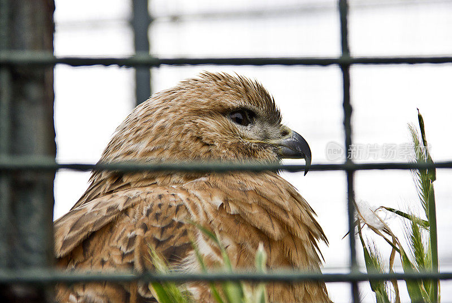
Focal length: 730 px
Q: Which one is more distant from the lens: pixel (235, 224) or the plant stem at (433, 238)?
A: Pixel (235, 224).
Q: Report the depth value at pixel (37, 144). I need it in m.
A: 0.311 metres.
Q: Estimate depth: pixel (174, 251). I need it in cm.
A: 41.2 centimetres.
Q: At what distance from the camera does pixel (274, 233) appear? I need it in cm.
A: 43.2 centimetres.
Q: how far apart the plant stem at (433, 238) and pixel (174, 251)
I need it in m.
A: 0.148 metres.
